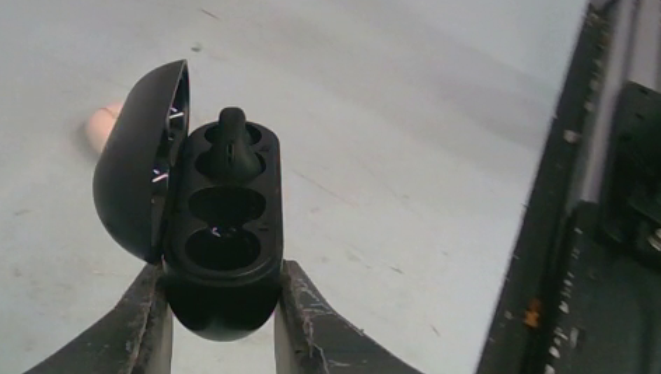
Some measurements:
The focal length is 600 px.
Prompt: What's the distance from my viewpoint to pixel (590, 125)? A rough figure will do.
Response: 51 centimeters from the camera.

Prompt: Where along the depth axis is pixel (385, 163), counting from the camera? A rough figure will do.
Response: Pixel (385, 163) sits about 41 centimeters away.

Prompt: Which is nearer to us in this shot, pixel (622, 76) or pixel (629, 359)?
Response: Pixel (629, 359) sits closer.

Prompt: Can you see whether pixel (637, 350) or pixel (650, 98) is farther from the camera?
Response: That would be pixel (650, 98).

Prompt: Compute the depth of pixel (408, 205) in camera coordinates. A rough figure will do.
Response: Around 39 centimeters.

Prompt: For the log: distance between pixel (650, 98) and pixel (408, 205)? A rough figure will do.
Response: I'd say 26 centimeters.

